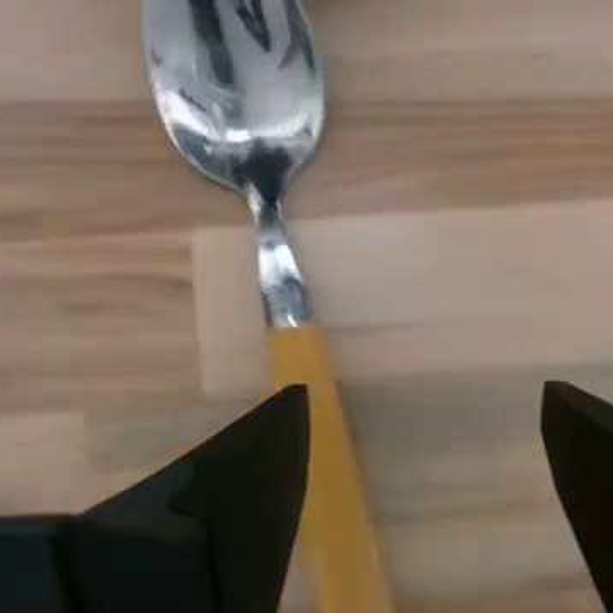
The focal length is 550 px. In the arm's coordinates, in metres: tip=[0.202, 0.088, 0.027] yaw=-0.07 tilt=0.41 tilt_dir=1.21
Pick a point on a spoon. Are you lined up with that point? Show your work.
Spoon: at (259, 205)
Where the gripper would land: (393, 388)
Error right in the picture ≈ -0.037 m
Error up in the picture ≈ 0.050 m
Picture right, in the arm's axes = (cos(yaw), sin(yaw)) = (cos(-0.07), sin(-0.07)) = (0.998, -0.070)
Picture up, in the arm's axes = (-sin(yaw), cos(yaw)) = (0.070, 0.998)
Move = error right * picture right + error up * picture up = -0.037 * (0.998, -0.070) + 0.050 * (0.070, 0.998) = (-0.033, 0.052) m
Goal = tip + move = (0.202, 0.088) + (-0.033, 0.052) = (0.169, 0.140) m
Distance to move = sqrt((-0.033)^2 + 0.052^2) = 0.062 m
Lined up (within 0.02 m)? 0.062 >= 0.02, so no
